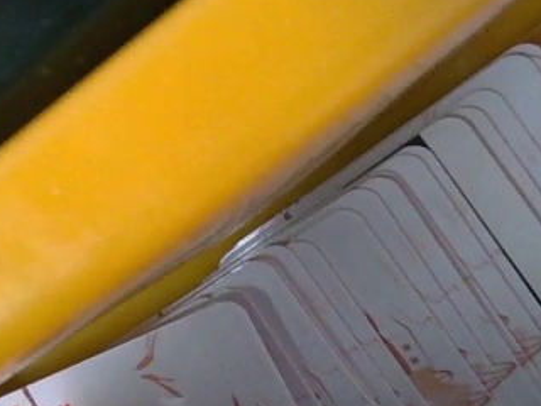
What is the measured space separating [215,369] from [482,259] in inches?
1.56

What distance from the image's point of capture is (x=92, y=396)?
0.315 feet

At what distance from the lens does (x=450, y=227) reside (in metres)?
0.09

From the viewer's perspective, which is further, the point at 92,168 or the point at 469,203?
the point at 469,203

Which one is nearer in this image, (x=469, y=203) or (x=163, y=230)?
(x=163, y=230)

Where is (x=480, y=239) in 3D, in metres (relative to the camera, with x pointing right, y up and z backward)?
(0.028, -0.005, -0.094)

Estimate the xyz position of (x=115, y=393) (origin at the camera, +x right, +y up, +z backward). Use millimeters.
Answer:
(-23, -29, -96)

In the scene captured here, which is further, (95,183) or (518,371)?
(518,371)

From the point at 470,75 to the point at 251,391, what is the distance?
0.05 metres

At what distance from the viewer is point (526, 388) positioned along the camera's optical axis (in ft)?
0.31

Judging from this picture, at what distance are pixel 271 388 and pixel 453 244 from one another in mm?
32

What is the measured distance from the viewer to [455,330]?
9.4 centimetres

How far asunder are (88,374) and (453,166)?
0.196 feet

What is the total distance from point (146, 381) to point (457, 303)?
0.149 feet

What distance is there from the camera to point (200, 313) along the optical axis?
94 millimetres

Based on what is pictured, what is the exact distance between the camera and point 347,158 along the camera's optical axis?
0.10m

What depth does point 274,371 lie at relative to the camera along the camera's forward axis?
0.309ft

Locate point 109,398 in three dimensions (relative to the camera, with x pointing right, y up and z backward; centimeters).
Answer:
(-2.4, -2.9, -9.6)

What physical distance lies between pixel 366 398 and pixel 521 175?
36 mm

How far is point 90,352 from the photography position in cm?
10.1

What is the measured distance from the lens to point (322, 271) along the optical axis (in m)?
0.09
